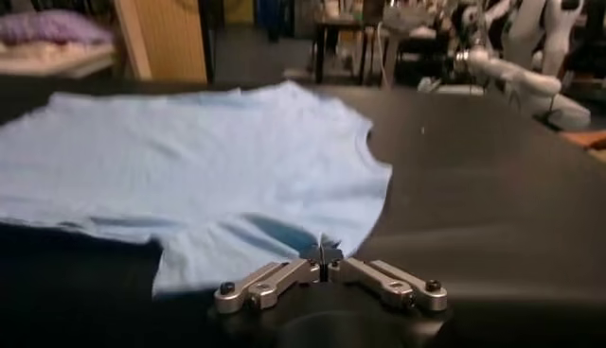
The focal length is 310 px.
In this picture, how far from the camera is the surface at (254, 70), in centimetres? about 386.7 cm
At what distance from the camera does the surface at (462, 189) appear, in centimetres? about 39.6 cm
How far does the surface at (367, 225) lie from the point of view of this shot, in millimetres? about 327 mm
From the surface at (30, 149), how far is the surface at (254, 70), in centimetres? about 369.0 cm
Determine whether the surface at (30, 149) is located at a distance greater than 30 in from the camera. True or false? false
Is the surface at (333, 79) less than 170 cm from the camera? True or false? false
